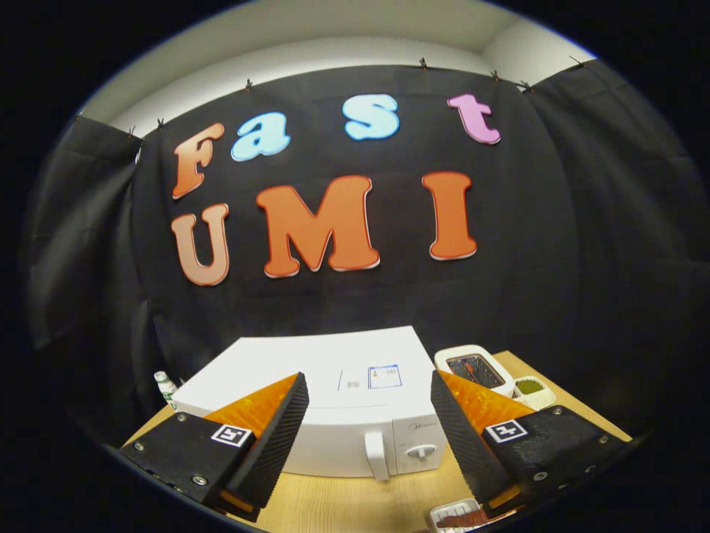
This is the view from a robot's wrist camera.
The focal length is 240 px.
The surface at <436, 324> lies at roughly 67 centimetres from the camera.
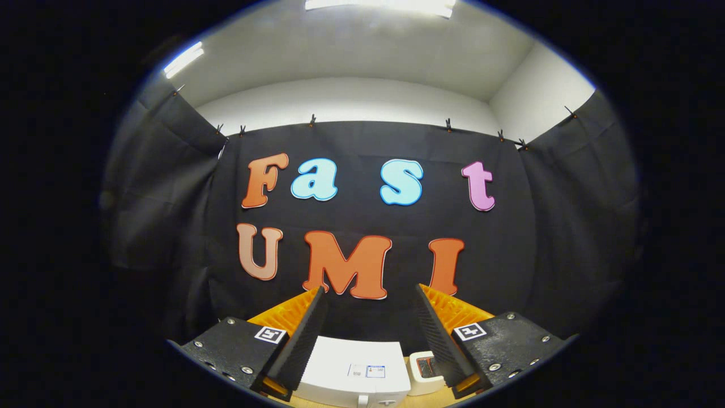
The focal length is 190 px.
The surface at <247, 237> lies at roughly 75 centimetres from the camera.
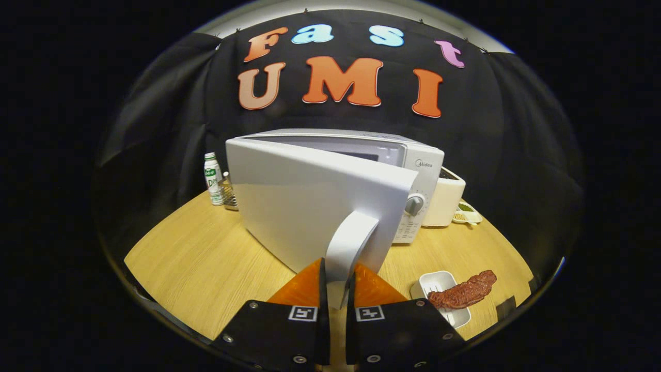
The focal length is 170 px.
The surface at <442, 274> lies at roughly 23 centimetres from the camera.
